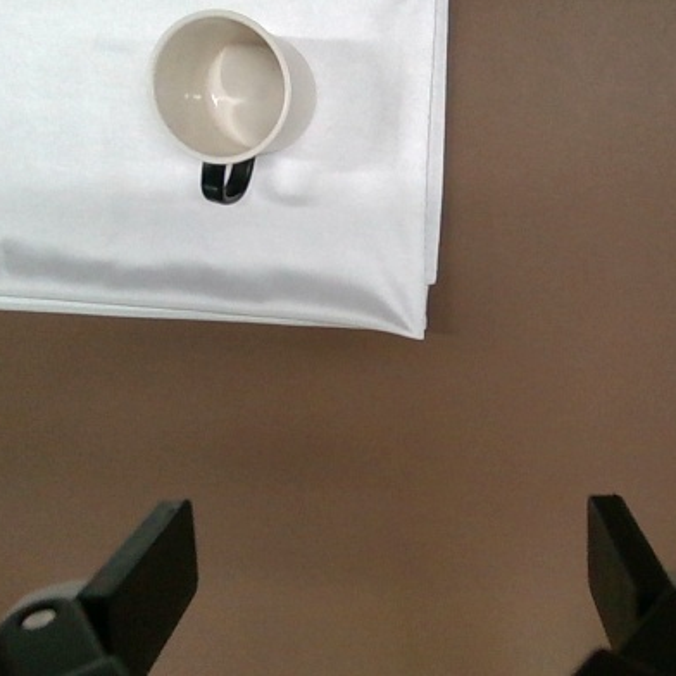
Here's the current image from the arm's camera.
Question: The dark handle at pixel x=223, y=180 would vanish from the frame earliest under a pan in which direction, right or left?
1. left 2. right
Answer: 2

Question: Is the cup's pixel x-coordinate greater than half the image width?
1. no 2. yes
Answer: 1

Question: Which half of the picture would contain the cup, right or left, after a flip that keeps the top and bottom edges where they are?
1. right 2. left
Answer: 1

